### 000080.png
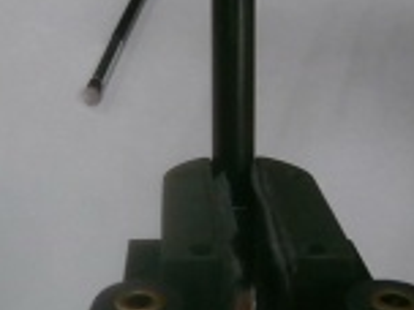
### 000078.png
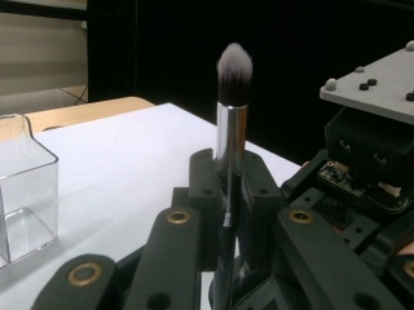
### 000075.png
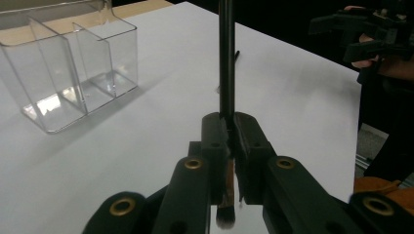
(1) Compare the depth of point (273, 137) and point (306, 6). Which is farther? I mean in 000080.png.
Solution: point (306, 6)
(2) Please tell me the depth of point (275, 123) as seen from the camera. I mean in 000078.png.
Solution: 1051 mm
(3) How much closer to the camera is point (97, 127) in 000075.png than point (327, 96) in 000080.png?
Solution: 107 mm
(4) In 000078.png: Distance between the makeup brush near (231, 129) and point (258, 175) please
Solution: 16 mm
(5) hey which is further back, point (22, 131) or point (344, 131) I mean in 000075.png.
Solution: point (344, 131)
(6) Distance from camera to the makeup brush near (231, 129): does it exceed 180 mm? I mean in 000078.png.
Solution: no
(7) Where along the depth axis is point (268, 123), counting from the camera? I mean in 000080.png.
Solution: 318 mm
